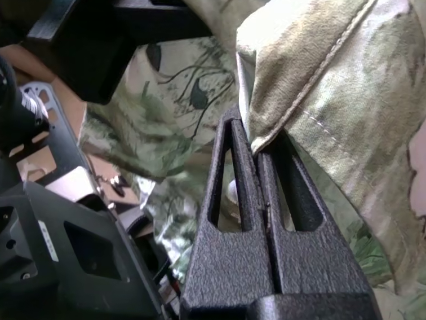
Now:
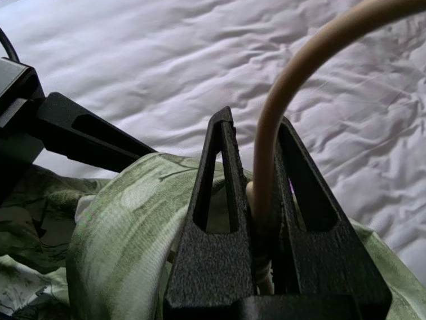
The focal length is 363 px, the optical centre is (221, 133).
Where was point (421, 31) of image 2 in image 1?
out of view
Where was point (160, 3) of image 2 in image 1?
out of view
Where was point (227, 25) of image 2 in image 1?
out of view
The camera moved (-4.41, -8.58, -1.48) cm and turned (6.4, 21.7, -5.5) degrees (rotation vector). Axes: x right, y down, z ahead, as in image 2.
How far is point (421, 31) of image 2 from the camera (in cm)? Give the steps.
Match in image 1: out of view, so can't triangulate
Depth by eye ~ 67.5 cm
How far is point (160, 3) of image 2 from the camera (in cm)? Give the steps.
Match in image 1: out of view, so can't triangulate
Depth by eye ~ 66.2 cm
